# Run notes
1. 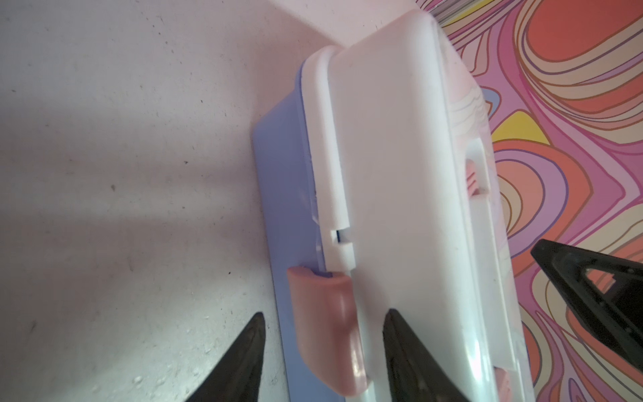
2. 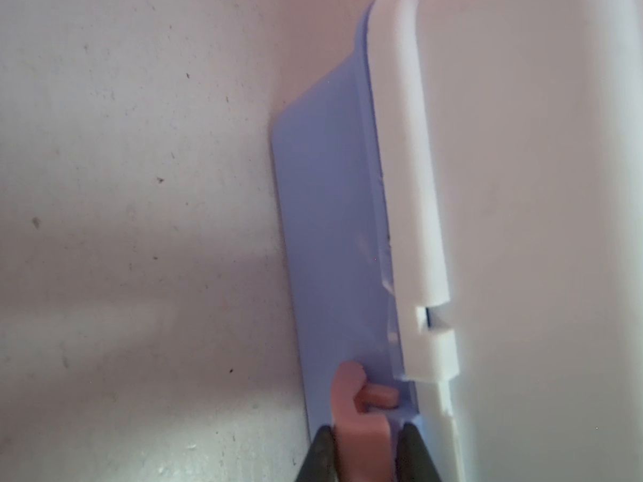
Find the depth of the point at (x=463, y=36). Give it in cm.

8.3 centimetres

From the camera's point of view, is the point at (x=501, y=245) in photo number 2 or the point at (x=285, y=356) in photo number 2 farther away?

the point at (x=285, y=356) in photo number 2

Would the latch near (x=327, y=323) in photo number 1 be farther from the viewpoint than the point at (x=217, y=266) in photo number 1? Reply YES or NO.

NO

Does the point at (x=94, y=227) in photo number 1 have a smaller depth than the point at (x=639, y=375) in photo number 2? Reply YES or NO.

NO

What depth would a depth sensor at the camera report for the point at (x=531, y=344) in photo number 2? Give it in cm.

7.9 centimetres

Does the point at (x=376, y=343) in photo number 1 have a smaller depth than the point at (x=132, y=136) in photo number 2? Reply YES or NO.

YES

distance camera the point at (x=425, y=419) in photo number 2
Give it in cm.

9.3 centimetres

